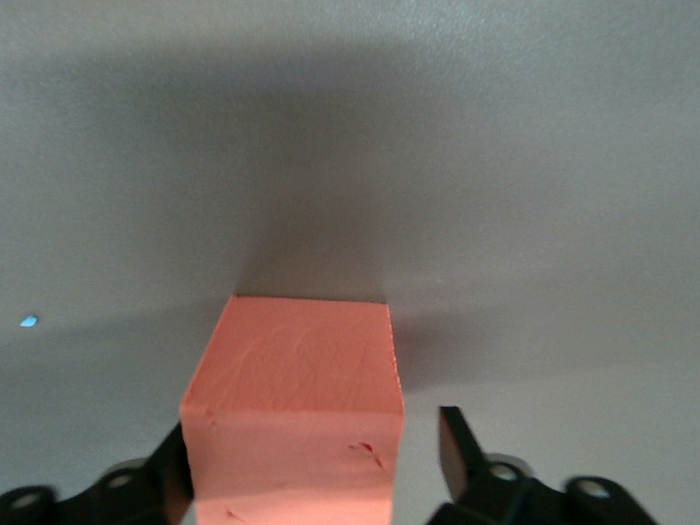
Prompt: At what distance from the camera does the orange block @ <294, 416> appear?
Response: 0.118 meters

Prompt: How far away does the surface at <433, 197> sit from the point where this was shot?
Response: 0.157 meters

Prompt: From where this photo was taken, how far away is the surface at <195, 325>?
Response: 0.179 meters

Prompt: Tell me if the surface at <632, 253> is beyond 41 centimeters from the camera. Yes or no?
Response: No

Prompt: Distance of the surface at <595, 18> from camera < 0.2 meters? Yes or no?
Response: Yes

